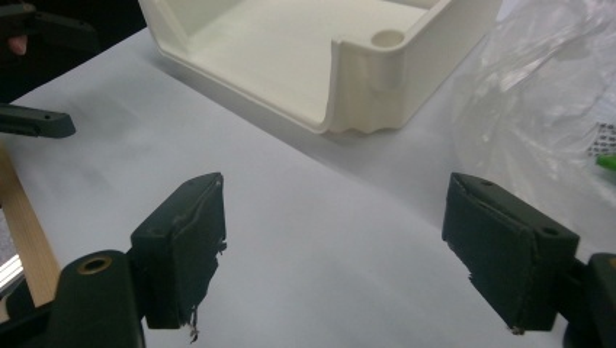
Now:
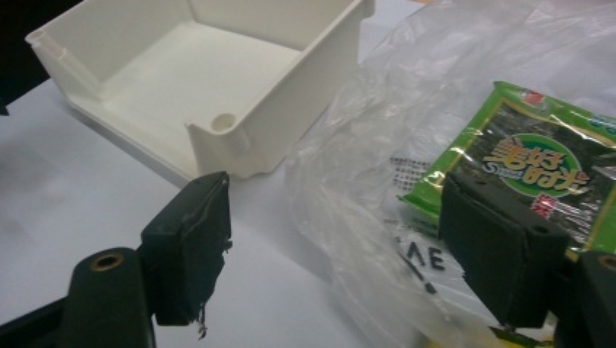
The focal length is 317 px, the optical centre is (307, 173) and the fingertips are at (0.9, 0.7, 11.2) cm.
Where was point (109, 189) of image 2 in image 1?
[199, 140]
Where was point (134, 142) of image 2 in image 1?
[235, 87]
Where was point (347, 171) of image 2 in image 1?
[545, 114]
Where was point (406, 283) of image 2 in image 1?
out of view
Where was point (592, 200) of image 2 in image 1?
out of view
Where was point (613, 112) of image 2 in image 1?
out of view
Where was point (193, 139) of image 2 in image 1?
[339, 64]
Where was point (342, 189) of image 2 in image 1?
[537, 135]
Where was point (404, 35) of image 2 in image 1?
out of view
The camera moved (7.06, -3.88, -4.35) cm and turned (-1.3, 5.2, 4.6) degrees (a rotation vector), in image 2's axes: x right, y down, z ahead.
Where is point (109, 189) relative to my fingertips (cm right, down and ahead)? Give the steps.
Match in image 1: (199, 140)
Lens distortion: small
Without the rotation = (199, 140) rotated by (1.3, -5.2, -4.6) degrees = (163, 142)
Parallax in x = 163 − 109 = 54 px
Pixels from centre = 163 − 307 = -144 px
Depth = (focal length × move right − pixels from centre × move ahead) / parallax = (317 × 7.06 − (-144) × (-4.35)) / 54 = (2238.02 − 626.4) / 54 = 1611.62 / 54 = 29.8 cm
Right of the camera ≈ -18.8 cm
Down from the camera ≈ 1.5 cm
Offset = (right, down, depth) − fingertips = (-18.8, 1.5, 29.8) − (0.9, 0.7, 11.2) = (-19.7, 0.8, 18.6) cm
Is that point where the fingertips would close? no
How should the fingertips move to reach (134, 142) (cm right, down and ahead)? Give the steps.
Match in image 1: (235, 87)
Lens distortion: small
Without the rotation = (235, 87) rotated by (1.3, -5.2, -4.6) degrees = (196, 84)
Parallax in x = 196 − 134 = 62 px
Pixels from centre = 196 − 307 = -111 px
Depth = (focal length × move right − pixels from centre × move ahead) / parallax = (317 × 7.06 − (-111) × (-4.35)) / 62 = (2238.02 − 482.85) / 62 = 1755.17 / 62 = 28.3 cm
Right of the camera = (x − centre x) × depth / focal length = (134 − 307) × 28.3 / 317 = -15.4 cm
Down from the camera = (y − centre y) × depth / focal length = (142 − 173) × 28.3 / 317 = -2.8 cm
Offset = (right, down, depth) − fingertips = (-15.4, -2.8, 28.3) − (0.9, 0.7, 11.2) = (-16.3, -3.5, 17.1) cm
Is that point where the fingertips would close? no
